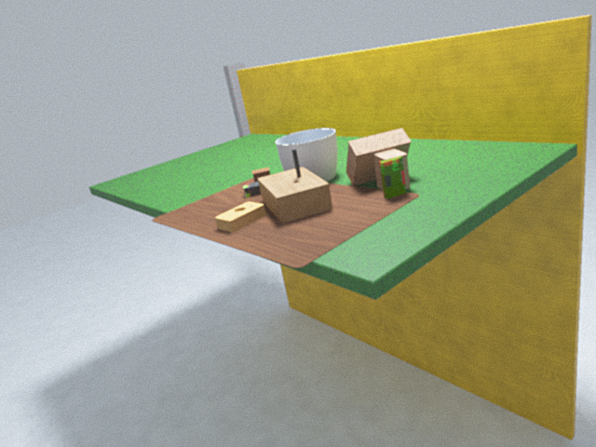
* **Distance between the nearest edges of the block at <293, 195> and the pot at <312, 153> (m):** 0.010 m
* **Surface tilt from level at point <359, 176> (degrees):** 57°
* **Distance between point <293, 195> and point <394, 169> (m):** 0.195 m
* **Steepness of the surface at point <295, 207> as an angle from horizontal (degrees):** 90°
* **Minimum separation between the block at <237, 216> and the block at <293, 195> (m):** 0.015 m
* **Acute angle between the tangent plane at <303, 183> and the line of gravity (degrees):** 90°
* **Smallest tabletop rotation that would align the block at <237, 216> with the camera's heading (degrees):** 48°
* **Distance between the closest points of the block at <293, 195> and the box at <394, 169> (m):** 0.101 m
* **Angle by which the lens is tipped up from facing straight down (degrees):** 69°
